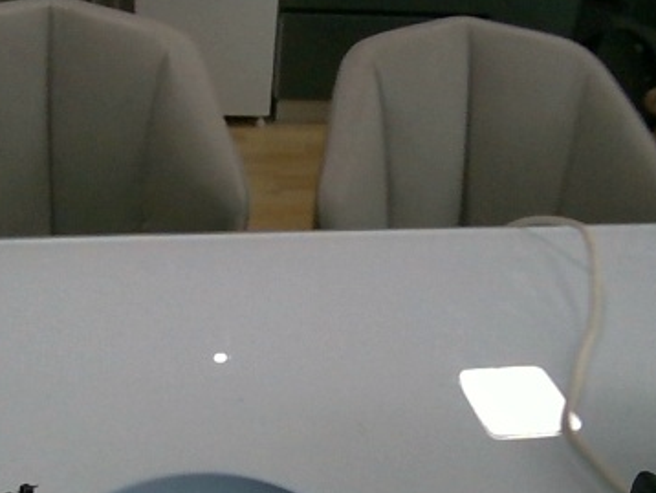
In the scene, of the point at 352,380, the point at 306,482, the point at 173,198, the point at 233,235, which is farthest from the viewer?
the point at 173,198

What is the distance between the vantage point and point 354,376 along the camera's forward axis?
22.25 inches

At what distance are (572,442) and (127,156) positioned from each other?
1.962ft

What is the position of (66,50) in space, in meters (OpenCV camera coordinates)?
(-0.311, -0.233, 0.868)

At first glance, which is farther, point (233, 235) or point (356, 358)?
point (233, 235)

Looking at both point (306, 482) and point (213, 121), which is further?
point (213, 121)

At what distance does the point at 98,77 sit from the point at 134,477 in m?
0.567

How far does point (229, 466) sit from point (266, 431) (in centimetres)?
4.4

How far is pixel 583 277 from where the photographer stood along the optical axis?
74.4 cm

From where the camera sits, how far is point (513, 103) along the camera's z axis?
0.997 meters

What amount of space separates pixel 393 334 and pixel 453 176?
42.2 cm

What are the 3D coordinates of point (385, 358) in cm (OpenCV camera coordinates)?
(4.5, 9.0, 58.9)

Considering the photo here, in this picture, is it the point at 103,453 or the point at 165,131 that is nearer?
the point at 103,453

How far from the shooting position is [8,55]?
84.7 cm

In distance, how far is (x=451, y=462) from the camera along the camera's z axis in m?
0.492

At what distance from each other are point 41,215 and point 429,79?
0.518 meters

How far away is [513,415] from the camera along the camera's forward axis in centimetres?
54.3

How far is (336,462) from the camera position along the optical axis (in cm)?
47.9

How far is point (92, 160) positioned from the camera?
2.881 feet

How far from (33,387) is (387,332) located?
289 mm

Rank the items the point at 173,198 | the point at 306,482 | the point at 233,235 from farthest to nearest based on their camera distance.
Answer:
the point at 173,198, the point at 233,235, the point at 306,482

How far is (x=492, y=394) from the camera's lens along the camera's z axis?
562 millimetres

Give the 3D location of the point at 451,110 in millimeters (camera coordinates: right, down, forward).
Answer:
(155, -170, 983)
